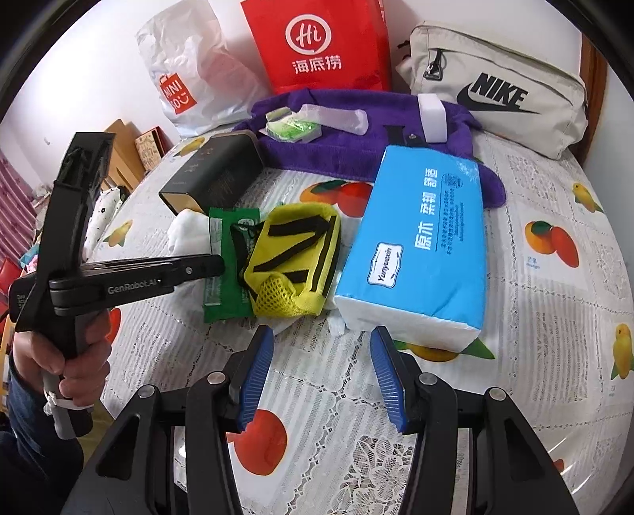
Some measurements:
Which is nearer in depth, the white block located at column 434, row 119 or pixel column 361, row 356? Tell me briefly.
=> Pixel column 361, row 356 is closer to the camera.
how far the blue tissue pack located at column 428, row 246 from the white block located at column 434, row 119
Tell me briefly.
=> The distance is about 22.1 centimetres.
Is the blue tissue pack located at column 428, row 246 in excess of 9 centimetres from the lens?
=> yes
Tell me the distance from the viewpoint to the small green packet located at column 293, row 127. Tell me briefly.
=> The depth is 30.6 centimetres.
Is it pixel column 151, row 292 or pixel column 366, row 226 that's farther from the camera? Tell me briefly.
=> The farther one is pixel column 366, row 226.
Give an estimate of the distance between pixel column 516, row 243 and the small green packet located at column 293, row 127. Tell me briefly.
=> About 31.6 centimetres, straight-line.
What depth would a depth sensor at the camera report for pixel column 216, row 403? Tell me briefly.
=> 6.6 centimetres or so.
